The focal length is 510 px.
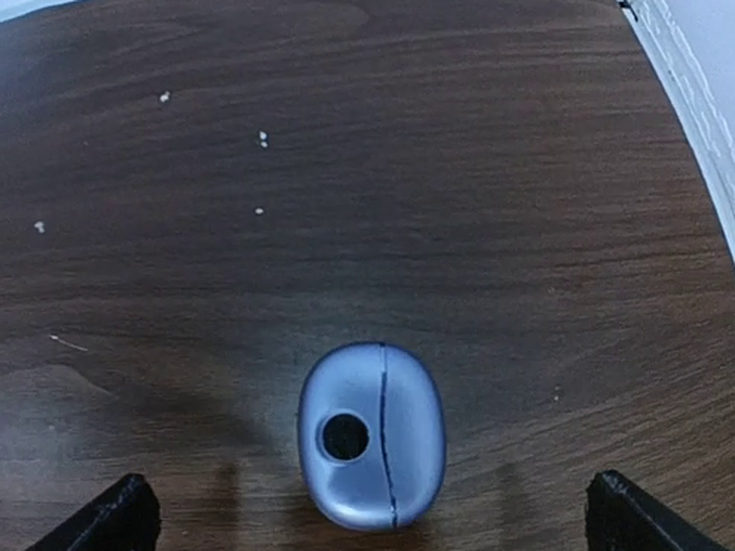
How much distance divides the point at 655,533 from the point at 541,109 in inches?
8.29

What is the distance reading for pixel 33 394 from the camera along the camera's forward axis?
0.575 ft

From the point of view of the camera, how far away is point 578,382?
0.613 feet

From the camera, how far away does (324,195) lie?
0.211 meters

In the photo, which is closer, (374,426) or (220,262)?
(374,426)

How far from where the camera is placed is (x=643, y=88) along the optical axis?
243mm

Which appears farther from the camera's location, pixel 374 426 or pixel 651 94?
pixel 651 94

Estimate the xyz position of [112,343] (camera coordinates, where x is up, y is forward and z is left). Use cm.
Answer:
(-2.9, 18.5, 10.3)

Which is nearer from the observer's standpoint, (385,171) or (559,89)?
(385,171)

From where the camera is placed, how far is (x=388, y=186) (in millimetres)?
213

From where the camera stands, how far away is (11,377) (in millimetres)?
177

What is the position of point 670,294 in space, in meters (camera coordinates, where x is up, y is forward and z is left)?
(-0.011, 0.201, -0.137)

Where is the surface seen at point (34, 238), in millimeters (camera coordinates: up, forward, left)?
(15, 198, 154)

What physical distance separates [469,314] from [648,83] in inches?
7.11

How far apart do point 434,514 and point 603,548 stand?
92mm

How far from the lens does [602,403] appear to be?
184mm

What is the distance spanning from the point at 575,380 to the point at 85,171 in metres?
0.237

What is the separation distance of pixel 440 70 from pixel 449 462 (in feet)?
0.600

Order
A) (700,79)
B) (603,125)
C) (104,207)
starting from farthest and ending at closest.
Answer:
(700,79)
(603,125)
(104,207)

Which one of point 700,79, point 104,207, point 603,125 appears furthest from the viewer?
point 700,79

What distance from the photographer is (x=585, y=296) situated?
199 mm

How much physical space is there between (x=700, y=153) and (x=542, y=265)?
0.430 ft

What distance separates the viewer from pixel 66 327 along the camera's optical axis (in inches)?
7.32
